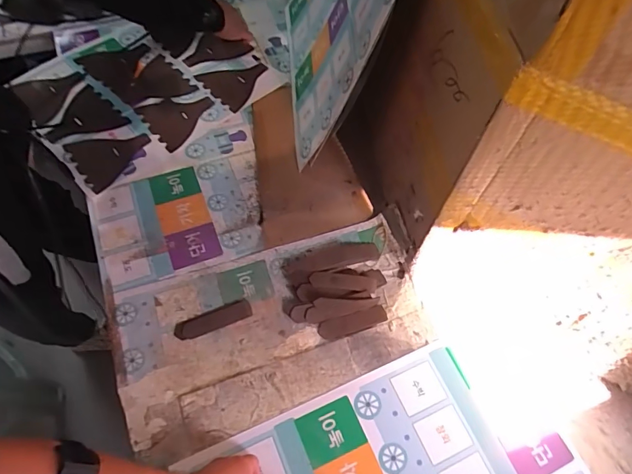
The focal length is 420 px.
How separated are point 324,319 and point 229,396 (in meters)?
0.182

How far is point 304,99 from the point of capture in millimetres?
881

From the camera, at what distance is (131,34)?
0.998 meters

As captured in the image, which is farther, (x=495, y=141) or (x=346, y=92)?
(x=346, y=92)

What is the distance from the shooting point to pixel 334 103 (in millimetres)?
719

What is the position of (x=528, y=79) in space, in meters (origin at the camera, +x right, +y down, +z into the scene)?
(0.187, -0.138, 0.369)

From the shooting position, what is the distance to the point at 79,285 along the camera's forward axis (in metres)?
1.259

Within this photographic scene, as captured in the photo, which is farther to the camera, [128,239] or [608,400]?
[128,239]

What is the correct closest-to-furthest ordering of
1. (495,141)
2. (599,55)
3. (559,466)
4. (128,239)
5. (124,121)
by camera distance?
(599,55) → (495,141) → (559,466) → (128,239) → (124,121)

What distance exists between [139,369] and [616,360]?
697 millimetres

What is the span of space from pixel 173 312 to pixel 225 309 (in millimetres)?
84

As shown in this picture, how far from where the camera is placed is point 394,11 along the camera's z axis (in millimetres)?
587

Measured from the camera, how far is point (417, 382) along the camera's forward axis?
2.004 ft

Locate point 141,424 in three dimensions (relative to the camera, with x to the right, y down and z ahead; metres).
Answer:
(-0.245, 0.264, 0.586)

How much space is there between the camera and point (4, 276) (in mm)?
818

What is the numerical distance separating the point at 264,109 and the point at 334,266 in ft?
1.367

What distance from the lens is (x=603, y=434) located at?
0.577 m

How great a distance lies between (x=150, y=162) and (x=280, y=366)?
482mm

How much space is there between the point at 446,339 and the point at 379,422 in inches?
6.44

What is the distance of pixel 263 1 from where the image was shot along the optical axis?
1.161 metres

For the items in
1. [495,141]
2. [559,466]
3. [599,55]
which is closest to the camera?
[599,55]

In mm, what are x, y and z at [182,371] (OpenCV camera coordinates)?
(-198, 202, 624)
